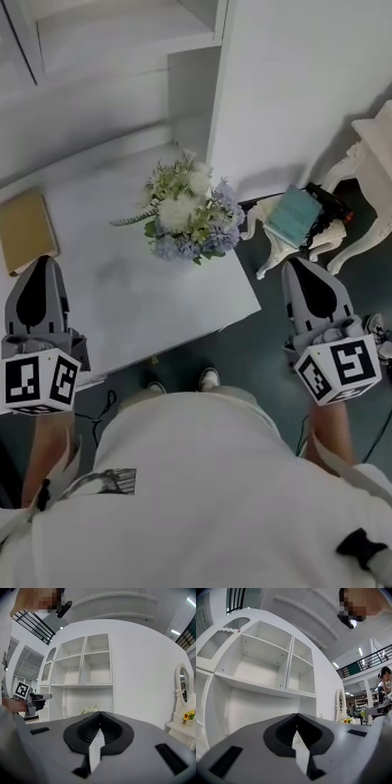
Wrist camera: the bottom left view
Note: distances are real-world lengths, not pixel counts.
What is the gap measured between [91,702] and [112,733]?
0.66m

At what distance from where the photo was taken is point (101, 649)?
737 mm

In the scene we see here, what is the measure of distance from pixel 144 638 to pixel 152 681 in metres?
0.76

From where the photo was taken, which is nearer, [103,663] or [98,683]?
[98,683]

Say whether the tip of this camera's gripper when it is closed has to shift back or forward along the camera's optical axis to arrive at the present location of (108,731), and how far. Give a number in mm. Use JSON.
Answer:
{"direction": "back", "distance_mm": 26}

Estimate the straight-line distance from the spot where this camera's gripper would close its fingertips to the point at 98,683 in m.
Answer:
0.36

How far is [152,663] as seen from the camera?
0.57 m

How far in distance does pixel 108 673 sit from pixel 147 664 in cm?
56.2

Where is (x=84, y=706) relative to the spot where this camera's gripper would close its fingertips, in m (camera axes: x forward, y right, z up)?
(0.612, -0.172, -0.208)

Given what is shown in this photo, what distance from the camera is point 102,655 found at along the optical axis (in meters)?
0.55

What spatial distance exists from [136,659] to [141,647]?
27.5 cm

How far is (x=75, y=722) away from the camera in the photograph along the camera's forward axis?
2.77 inches

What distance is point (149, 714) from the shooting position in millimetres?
513

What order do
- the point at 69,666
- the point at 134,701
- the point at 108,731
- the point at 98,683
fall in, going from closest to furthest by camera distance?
the point at 108,731
the point at 98,683
the point at 134,701
the point at 69,666

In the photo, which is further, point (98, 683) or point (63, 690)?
point (63, 690)

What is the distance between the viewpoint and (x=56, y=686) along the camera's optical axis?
2.069 ft

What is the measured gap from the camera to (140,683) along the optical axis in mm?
585

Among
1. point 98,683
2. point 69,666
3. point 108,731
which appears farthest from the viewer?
point 69,666

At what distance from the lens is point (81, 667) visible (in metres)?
0.52

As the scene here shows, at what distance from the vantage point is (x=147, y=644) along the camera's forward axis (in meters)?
0.61

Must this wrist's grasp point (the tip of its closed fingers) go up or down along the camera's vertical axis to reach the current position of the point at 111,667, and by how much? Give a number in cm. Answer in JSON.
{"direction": "up", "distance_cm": 20.6}

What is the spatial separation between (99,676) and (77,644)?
551mm

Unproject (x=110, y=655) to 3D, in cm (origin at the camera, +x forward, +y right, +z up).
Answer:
(48.0, 11.1, 28.1)

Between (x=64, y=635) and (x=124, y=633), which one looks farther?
(x=64, y=635)

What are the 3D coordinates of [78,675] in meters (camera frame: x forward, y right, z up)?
(0.777, -0.275, 0.150)

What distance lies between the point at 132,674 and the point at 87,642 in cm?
66.3

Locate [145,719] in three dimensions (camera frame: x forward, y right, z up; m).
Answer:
(0.518, 0.566, -0.408)
